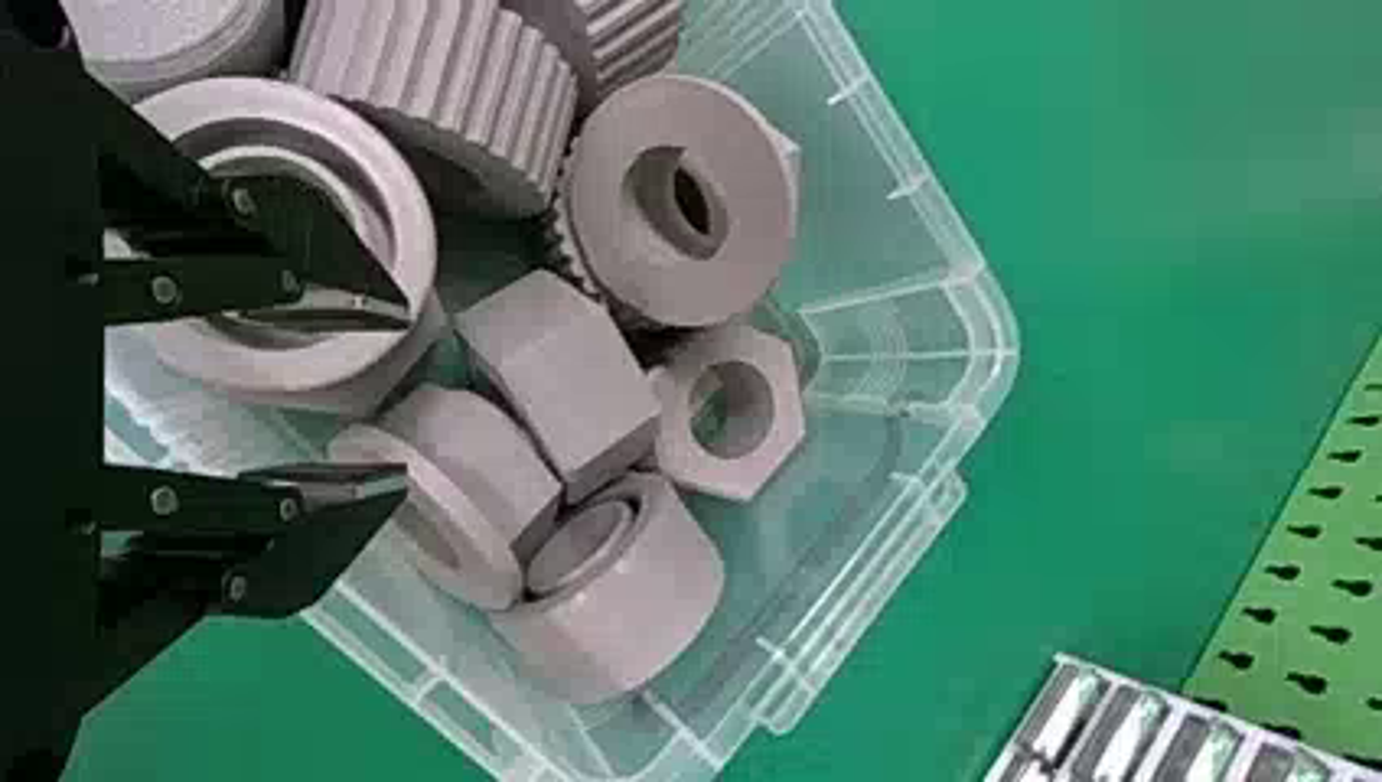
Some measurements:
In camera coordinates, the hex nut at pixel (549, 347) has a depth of 277 mm.
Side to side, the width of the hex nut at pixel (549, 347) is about 51 mm.
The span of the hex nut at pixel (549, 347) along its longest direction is 95 mm.
